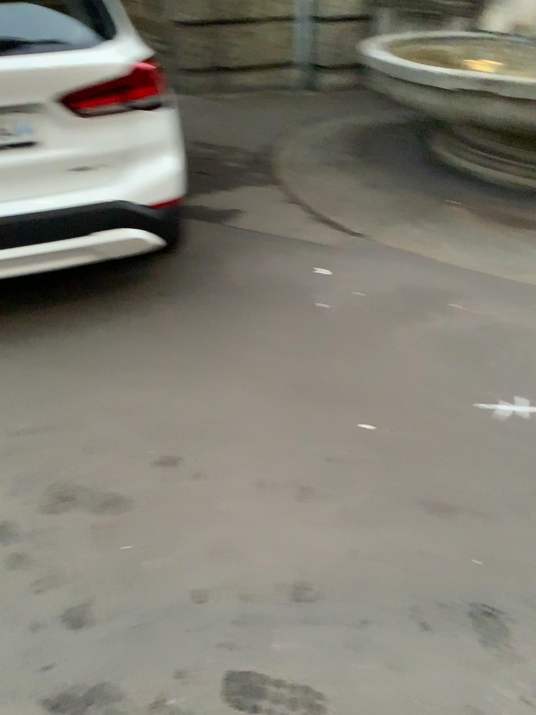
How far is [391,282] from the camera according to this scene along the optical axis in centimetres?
299

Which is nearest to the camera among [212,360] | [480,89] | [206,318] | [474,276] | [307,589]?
[307,589]

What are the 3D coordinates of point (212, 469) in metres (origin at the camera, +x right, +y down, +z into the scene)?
(-0.17, 0.38, 1.88)

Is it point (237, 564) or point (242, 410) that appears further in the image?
point (242, 410)

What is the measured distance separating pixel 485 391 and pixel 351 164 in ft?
9.67

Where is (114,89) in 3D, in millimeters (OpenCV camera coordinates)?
(-616, -1053, 2383)

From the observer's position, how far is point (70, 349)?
2500 millimetres

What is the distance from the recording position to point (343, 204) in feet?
12.9

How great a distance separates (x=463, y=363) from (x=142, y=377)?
1280 millimetres

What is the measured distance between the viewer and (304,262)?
10.5 ft

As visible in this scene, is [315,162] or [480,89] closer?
[480,89]

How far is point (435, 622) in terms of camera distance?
1.43 meters

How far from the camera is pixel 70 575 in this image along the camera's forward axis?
1559mm

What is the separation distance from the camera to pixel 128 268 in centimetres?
320

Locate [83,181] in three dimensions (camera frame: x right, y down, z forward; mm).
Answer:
(-766, -703, 2465)

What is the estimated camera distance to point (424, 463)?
190cm

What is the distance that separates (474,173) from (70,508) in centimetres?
363

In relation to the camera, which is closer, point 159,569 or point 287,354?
point 159,569

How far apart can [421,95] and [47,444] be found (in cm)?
305

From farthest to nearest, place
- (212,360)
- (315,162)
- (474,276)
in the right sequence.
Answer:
(315,162)
(474,276)
(212,360)

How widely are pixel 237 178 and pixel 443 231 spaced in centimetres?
172

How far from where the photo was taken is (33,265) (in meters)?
2.46

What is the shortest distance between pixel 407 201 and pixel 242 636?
10.5 feet
